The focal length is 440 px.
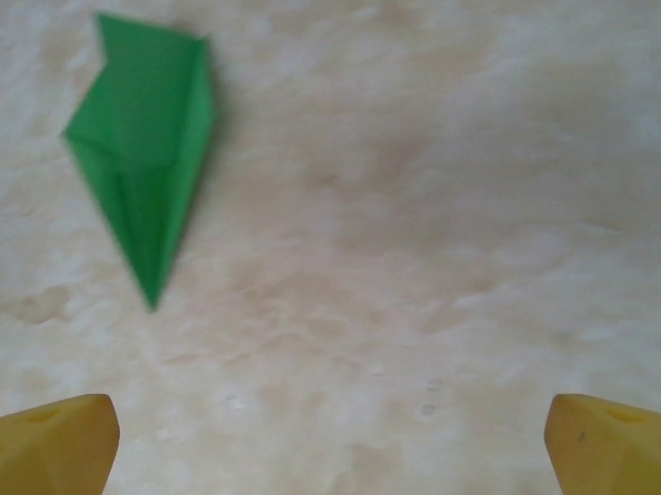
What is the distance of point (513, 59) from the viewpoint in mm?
287

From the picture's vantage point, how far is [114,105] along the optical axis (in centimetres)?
28.3

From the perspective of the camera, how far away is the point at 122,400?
28.1cm

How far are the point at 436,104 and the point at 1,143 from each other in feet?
1.134

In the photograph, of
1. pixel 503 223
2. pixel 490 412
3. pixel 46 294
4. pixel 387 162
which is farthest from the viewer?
pixel 46 294

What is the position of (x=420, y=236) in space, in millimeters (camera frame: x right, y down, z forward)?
(55, -6, 270)

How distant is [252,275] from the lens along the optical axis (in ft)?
0.934

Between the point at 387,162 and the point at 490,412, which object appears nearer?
the point at 490,412

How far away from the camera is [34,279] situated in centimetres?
31.6

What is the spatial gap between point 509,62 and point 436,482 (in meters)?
0.262

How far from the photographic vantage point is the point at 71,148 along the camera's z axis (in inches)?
11.58

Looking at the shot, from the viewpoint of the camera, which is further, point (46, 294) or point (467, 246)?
point (46, 294)

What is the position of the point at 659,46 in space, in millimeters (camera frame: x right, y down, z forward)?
(204, -125, 270)

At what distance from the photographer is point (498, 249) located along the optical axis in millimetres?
259

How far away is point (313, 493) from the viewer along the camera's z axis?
0.805 feet

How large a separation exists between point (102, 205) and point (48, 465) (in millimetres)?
245

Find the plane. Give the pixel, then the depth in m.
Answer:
[147, 148], 0.293 m

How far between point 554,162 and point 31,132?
39.1cm
